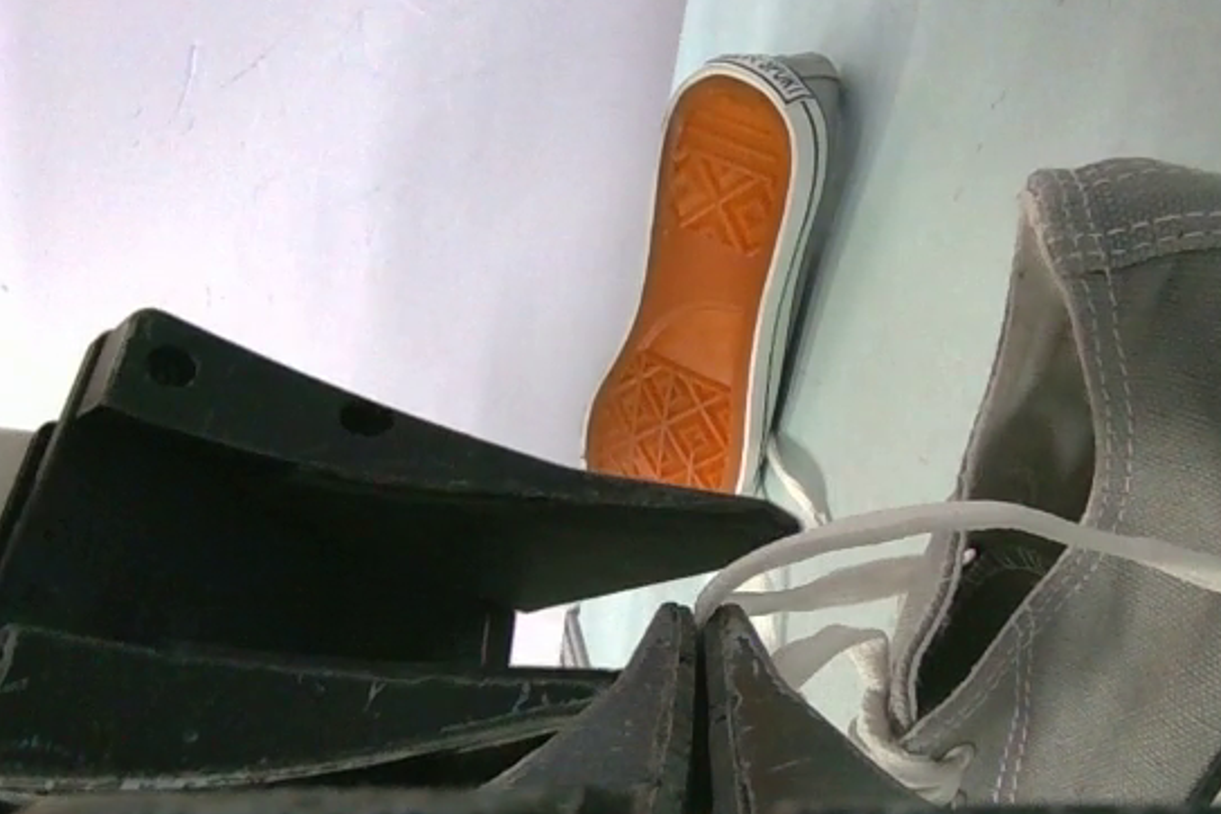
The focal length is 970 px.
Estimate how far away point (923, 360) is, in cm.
31.3
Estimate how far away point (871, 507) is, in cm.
33.6
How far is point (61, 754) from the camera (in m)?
0.13
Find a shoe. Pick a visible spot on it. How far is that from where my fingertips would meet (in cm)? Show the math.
Where the fingertips would meet: pixel (700, 619), depth ≈ 14.9 cm
Shoe: pixel (686, 394), depth ≈ 41.9 cm
Forward = object depth - fingertip depth = 41.9 - 14.9 = 27.0 cm
Right of the fingertips ≈ -0.7 cm
Down from the fingertips ≈ -6.5 cm
Straight-line distance = sqrt(forward^2 + right^2 + down^2) = sqrt(27.0^2 + (-0.7)^2 + (-6.5)^2) = 27.8 cm
